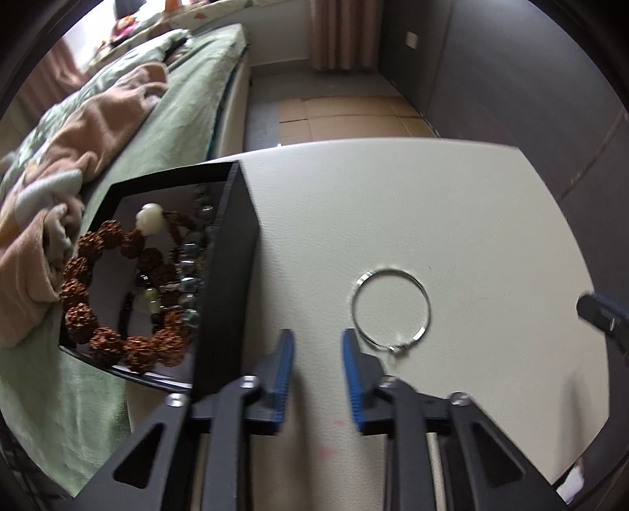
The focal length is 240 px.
Estimate how far from the lens the surface at (392, 400) is. No need to be exact. -> 7 centimetres
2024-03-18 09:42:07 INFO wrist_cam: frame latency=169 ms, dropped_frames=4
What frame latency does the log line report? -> The log line reports a frame latency of 169 ms.
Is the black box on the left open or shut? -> The black box is open, with its contents visible from above.
Need the closer of the white table at (432, 204) and the surface at (298, 316) to the camera. -> the surface at (298, 316)
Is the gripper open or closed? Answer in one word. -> Open
Straight-line distance, the black box at (232, 251) to the white bead at (149, 219)? No need to be exact. -> 5 centimetres
How far is the white bead at (149, 219) from where the picture was taken? No need to be exact. -> 11 centimetres
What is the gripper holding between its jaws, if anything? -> Nothing
